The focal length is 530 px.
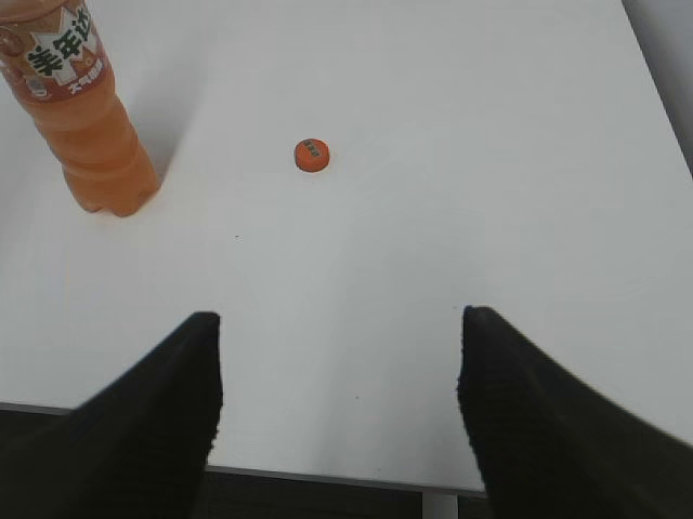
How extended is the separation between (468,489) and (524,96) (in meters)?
0.372

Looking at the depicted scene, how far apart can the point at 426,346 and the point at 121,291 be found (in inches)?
8.57

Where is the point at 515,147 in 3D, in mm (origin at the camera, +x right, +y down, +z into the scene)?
(151, -84, 483)

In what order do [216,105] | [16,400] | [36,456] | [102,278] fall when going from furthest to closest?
[216,105] → [102,278] → [16,400] → [36,456]

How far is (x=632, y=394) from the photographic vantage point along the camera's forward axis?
1.155ft

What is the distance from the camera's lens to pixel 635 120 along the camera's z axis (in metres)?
0.512

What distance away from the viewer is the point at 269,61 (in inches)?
21.27

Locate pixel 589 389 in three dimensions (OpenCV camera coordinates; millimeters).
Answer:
(39, 24, 86)

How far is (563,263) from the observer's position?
41.1 centimetres

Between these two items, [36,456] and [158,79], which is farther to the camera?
[158,79]

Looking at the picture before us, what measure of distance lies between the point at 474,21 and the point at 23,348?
537 millimetres

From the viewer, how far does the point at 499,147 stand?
1.582 ft

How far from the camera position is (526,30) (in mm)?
593

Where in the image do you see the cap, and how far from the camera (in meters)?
[311,154], 0.444 meters

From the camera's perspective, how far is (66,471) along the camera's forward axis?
2.53 inches

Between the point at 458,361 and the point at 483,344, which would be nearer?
the point at 483,344

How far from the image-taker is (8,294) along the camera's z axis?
0.373 metres

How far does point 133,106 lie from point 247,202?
6.24 inches
